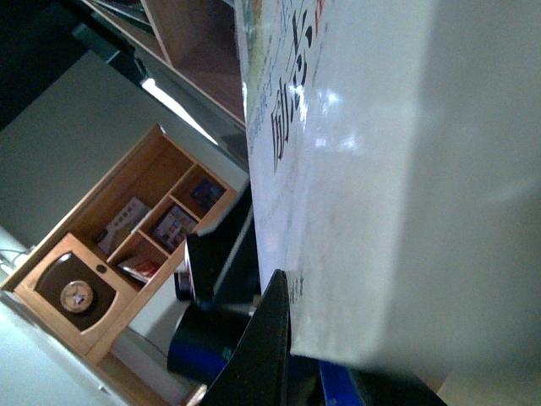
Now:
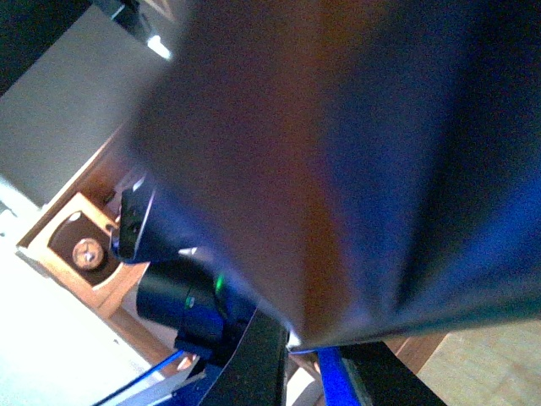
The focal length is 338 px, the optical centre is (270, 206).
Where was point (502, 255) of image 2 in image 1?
out of view
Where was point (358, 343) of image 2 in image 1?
on the gripper
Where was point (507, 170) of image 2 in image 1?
out of view
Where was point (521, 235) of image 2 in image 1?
out of view
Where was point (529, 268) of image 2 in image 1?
out of view
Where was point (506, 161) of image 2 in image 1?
out of view
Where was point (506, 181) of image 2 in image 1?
out of view
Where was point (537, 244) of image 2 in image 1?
out of view
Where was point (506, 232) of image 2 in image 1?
out of view
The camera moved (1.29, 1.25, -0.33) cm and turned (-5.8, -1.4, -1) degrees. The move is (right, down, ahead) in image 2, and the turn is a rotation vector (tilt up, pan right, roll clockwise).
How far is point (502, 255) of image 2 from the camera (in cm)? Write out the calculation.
In image 1: out of view, so can't triangulate
Depth ≈ 7.8 cm
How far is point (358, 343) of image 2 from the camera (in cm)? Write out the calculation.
In image 1: it moves with the camera, so can't triangulate
Depth ≈ 7.1 cm
